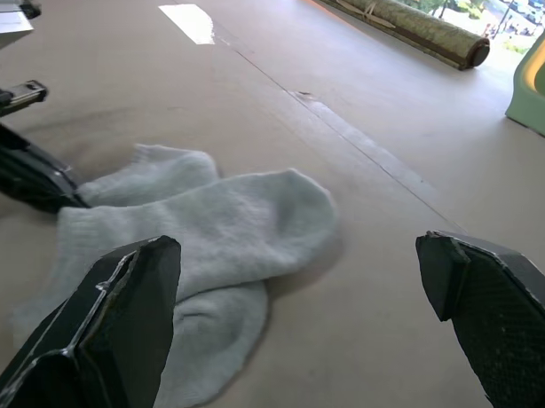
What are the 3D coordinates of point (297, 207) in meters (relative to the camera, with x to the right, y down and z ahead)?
(0.016, 0.003, 0.221)

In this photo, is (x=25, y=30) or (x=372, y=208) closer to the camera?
(x=25, y=30)

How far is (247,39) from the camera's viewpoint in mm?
439

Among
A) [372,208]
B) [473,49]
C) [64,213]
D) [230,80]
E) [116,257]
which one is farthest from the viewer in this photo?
[473,49]

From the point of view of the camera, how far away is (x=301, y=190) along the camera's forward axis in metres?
0.228

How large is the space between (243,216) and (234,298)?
0.177 feet

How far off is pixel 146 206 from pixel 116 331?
0.480 ft

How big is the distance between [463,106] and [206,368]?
361mm

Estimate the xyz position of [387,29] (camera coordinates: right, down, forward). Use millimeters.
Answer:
(179, -271, 539)

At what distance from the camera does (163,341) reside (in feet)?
0.267

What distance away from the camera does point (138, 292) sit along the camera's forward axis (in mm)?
69

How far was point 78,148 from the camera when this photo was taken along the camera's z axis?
24.6 cm

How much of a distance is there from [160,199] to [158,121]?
0.321 feet

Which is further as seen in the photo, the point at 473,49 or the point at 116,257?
the point at 473,49

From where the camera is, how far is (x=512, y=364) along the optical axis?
0.067 metres

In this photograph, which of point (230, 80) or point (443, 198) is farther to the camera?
point (230, 80)

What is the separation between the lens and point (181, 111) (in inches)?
11.73

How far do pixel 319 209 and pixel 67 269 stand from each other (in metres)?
0.144

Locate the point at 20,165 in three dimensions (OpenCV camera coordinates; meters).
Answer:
(-0.137, -0.021, 0.186)

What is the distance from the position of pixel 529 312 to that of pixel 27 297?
192mm

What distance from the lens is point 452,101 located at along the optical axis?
14.62 inches

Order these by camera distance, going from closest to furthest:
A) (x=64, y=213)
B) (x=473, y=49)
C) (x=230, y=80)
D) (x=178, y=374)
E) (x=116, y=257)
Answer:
(x=116, y=257) < (x=178, y=374) < (x=64, y=213) < (x=230, y=80) < (x=473, y=49)

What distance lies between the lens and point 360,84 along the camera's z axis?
37.6cm
